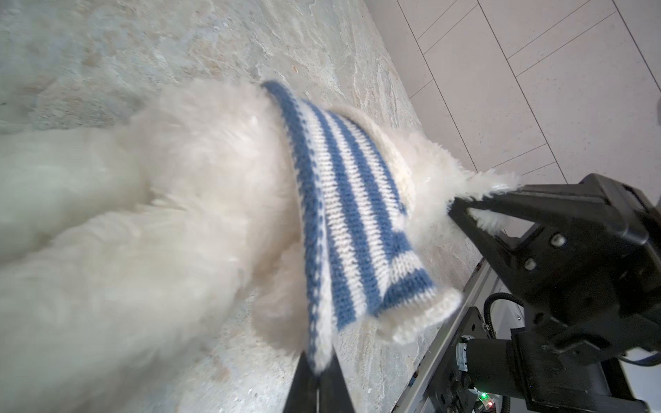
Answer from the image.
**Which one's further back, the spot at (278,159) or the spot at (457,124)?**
spot at (457,124)

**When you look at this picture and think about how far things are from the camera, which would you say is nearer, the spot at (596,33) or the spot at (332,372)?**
spot at (332,372)

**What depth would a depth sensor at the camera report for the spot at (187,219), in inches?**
2.9

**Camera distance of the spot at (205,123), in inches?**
3.2

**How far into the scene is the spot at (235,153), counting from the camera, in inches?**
3.2

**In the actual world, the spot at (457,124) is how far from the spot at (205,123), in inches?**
24.5

